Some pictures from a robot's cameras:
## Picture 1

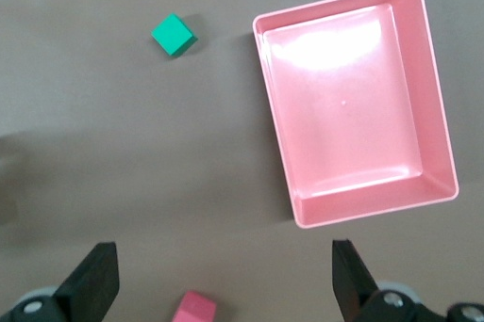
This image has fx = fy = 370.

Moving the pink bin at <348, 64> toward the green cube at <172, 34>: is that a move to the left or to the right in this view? left
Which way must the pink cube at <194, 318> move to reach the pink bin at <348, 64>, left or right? right
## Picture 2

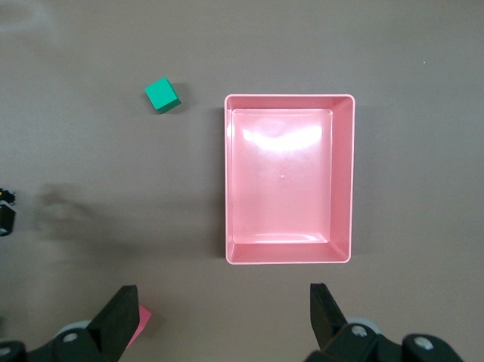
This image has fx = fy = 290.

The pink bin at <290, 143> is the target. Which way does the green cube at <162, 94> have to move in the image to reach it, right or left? right
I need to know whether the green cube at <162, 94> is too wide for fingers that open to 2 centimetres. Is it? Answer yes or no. yes
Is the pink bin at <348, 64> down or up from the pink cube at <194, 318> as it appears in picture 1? up
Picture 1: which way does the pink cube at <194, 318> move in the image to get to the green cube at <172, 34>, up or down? up
